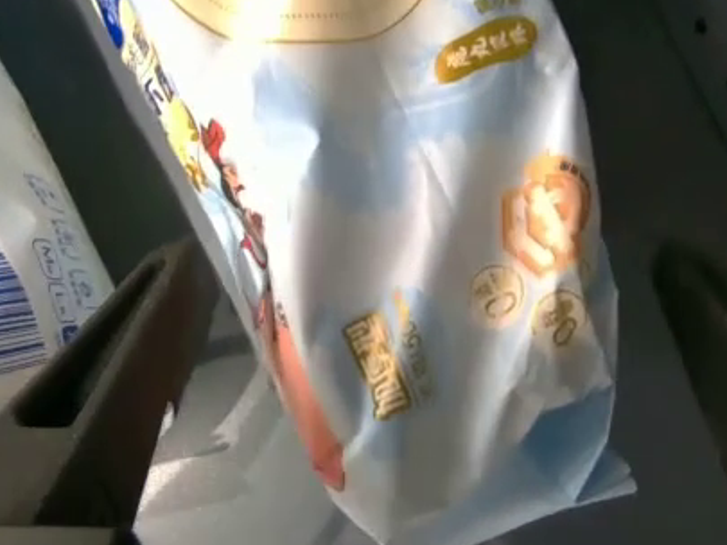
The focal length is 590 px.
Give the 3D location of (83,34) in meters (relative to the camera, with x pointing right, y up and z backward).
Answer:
(-0.090, 0.076, -0.194)

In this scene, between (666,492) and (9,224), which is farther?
(666,492)

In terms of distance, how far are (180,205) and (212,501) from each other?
96 mm

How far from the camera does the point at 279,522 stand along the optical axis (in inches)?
7.65

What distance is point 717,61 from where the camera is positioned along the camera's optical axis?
0.701 ft

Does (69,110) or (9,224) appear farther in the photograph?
(69,110)

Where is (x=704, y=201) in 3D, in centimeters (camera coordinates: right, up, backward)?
(13.1, 2.7, -22.6)

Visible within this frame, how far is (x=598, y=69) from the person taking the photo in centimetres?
22.3

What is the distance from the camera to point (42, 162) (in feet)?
0.519

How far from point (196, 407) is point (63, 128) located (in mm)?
99

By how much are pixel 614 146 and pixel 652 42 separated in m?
0.043

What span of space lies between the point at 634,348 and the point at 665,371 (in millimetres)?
16

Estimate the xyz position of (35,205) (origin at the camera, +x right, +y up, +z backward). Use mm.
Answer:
(-75, 15, -138)

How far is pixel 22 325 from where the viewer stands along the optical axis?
0.383ft

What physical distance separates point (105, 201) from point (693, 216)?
21.2cm

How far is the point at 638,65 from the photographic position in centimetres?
22.4

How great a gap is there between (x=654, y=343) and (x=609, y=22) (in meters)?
0.123

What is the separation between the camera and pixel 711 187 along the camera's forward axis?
8.91 inches

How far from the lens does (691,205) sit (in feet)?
0.739

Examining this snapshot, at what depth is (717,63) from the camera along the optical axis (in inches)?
8.43
